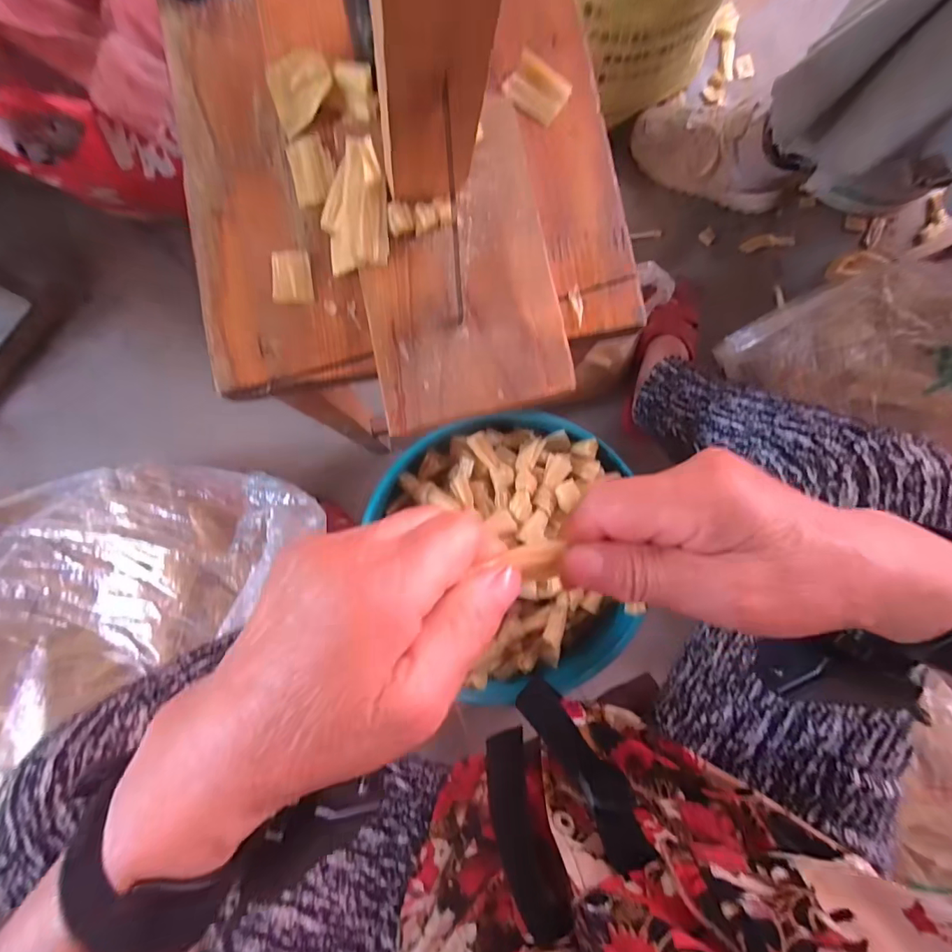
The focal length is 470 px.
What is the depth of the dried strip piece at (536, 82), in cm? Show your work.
Endpoints: (512, 71), (564, 108)
True span ≈ 3.6 cm
Apparent span = √((564 - 512)² + (108 - 71)²) = 64 px
Depth = focal length · true span / apparent span = 470 · 3.6 / 64 = 26.4 cm
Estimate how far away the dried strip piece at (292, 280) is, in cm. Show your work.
Endpoints: (292, 250), (292, 304)
True span ≈ 2.9 cm
Apparent span = 304 - 250 = 54 px
Depth = focal length · true span / apparent span = 470 · 2.9 / 54 = 25.2 cm
